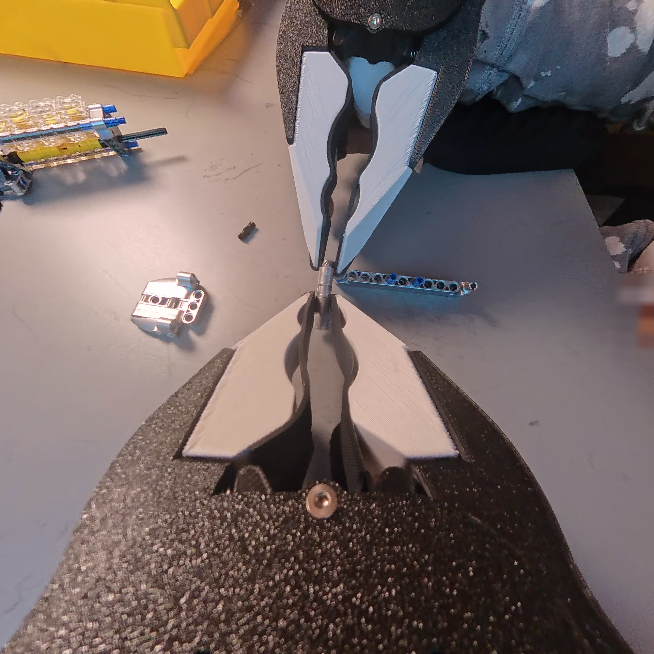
The point at 392,139 vs the point at 282,240: is the first one farther from the camera? Yes or no?
no
Report the depth value at the point at 50,57. Answer in meters.
0.273
Which one is more in the foreground, the point at 131,227 or the point at 430,501?
point at 430,501
whats closer to the camera the point at 336,221 or the point at 315,127
point at 315,127
